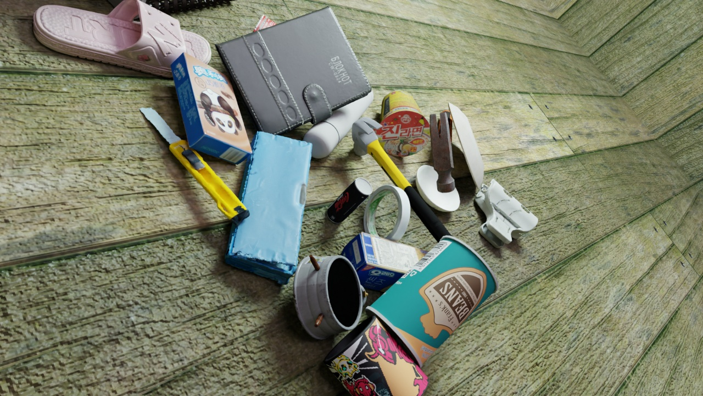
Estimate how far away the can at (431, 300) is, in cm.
65.6
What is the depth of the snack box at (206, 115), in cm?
70.8
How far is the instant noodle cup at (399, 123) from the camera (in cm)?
97.1
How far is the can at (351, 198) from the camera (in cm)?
74.8
